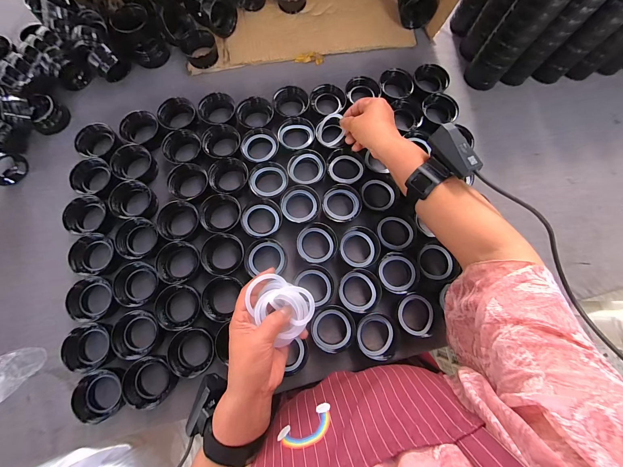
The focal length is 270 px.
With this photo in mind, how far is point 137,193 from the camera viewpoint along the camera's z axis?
1.538ft

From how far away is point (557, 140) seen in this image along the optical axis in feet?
1.744

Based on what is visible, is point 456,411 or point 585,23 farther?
point 585,23

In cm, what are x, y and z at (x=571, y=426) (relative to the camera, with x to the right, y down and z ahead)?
(17.4, 12.9, 17.8)

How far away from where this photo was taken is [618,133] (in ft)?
1.738

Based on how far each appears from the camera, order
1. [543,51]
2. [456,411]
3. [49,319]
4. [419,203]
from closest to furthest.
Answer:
[456,411] < [419,203] < [49,319] < [543,51]

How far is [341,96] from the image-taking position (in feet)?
1.647

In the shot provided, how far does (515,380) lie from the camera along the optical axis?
234mm

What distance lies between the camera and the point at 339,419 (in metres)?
0.295

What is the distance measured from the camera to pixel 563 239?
1.537 feet

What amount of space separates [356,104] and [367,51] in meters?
0.214

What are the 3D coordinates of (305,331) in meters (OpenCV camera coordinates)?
(-0.007, 0.115, 0.310)

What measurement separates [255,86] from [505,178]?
1.699ft

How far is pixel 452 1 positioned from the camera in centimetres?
51.2

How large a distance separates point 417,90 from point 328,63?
0.191m

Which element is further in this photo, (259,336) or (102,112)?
(102,112)

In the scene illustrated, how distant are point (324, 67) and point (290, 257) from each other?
40.0 cm

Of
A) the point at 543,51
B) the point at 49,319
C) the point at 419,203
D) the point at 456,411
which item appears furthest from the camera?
the point at 543,51

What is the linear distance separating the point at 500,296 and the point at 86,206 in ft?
1.998

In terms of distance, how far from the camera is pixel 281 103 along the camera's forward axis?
1.675ft

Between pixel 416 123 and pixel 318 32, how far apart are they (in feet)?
0.965

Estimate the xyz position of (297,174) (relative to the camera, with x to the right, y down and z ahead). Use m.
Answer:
(-0.025, -0.107, 0.483)

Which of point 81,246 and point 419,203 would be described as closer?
point 419,203
